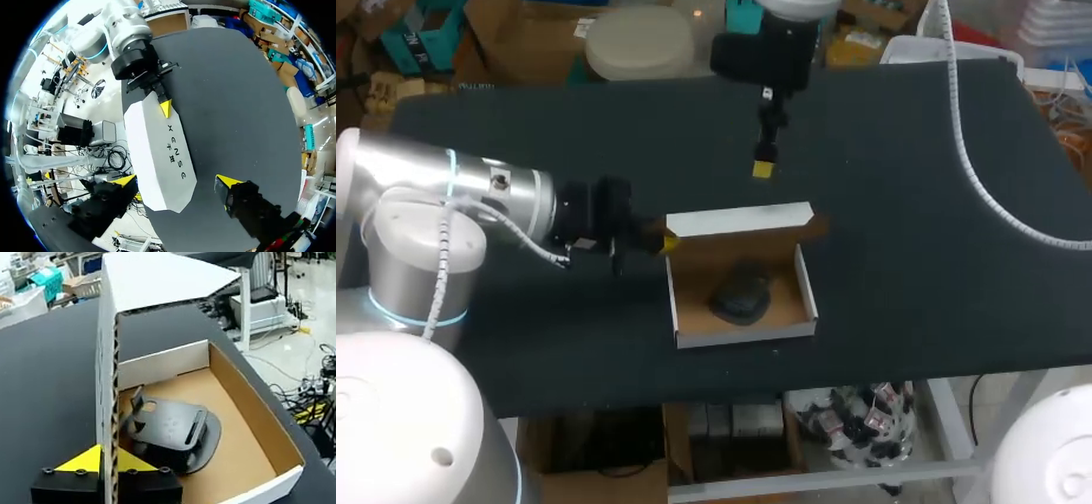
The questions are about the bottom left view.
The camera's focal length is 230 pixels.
(1) Pick the farther one: the phone stand near (171, 432) or the box near (246, 498).
Solution: The phone stand.
(2) distance camera the spot at pixel (89, 346)
Solution: Approximately 40.3 cm.
(3) From where this photo was taken, how far away is the spot at pixel (282, 371)?
Solution: Approximately 145.7 cm.
(4) Between the spot at pixel (59, 489) and the spot at pixel (272, 315), which is nearer the lens?
Solution: The spot at pixel (59, 489).
